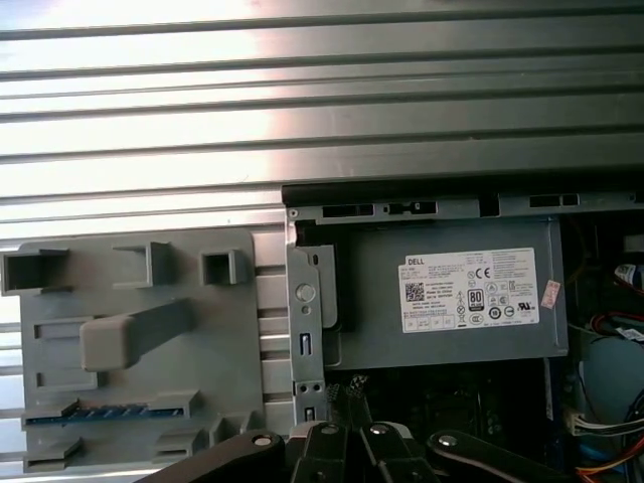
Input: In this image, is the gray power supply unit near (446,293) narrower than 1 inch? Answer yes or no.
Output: no
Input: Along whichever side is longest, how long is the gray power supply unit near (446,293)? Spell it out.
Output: four inches
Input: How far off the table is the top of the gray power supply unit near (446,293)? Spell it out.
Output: six inches
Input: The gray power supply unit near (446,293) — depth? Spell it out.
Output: nine inches
